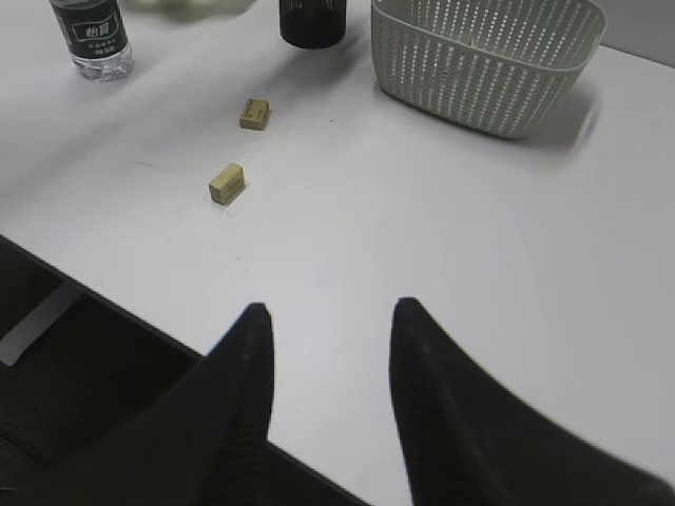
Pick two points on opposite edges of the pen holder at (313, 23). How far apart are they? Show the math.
True size: about 7.4 cm
Edge pixels: (280, 24), (345, 24)
Size in pixels = 345 - 280 = 65 px
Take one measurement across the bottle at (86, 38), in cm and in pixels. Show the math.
True size: about 5.8 cm
Edge pixels: (67, 44), (124, 27)
Size in pixels = sqrt((124 - 67)^2 + (44 - 27)^2) = 59 px
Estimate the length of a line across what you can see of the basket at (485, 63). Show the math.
True size: about 19.3 cm
Edge pixels: (374, 70), (583, 70)
Size in pixels = 583 - 374 = 209 px
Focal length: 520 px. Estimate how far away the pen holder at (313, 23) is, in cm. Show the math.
Distance = focal length * true size / size in pixels = 520 * 7.4 / 65 = 59.2 cm
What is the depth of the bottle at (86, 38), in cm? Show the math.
Distance = focal length * true size / size in pixels = 520 * 5.8 / 59 = 51.1 cm
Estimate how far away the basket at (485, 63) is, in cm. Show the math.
Distance = focal length * true size / size in pixels = 520 * 19.3 / 209 = 48.0 cm
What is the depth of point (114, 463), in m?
0.06
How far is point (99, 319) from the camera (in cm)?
115.0
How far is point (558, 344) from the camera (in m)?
0.37
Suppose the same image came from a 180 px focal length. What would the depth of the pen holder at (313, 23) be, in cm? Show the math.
Distance = focal length * true size / size in pixels = 180 * 7.4 / 65 = 20.5 cm
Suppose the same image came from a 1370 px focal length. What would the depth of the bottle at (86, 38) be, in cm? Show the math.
Distance = focal length * true size / size in pixels = 1370 * 5.8 / 59 = 134.7 cm
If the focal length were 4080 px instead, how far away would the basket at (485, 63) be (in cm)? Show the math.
Distance = focal length * true size / size in pixels = 4080 * 19.3 / 209 = 376.8 cm
